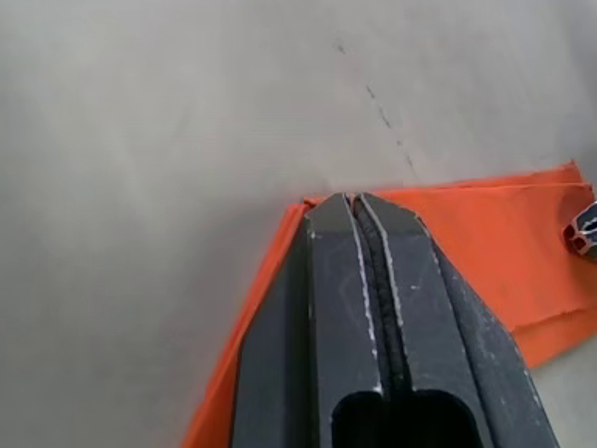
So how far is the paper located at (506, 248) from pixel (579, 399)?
3.7 cm
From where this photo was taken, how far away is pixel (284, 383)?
6.3 cm
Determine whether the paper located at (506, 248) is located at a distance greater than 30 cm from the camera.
no
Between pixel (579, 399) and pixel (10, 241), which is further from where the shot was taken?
pixel (579, 399)
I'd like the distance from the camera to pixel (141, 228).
8.6 cm
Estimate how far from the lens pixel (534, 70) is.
17.5 cm
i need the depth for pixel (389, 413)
6.2 cm
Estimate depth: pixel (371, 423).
6.2 cm
